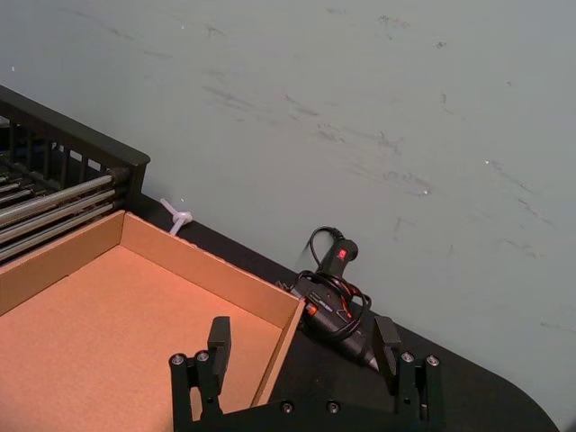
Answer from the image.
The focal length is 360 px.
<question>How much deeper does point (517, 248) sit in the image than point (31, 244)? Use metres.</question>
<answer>About 0.097 metres</answer>
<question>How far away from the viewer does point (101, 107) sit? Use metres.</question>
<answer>About 0.451 metres</answer>
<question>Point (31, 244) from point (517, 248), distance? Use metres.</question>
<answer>About 0.436 metres</answer>
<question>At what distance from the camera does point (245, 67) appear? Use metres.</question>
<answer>About 0.376 metres</answer>
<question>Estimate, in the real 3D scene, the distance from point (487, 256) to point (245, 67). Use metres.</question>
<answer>About 0.325 metres</answer>
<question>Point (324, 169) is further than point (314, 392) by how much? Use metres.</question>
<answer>About 0.099 metres</answer>
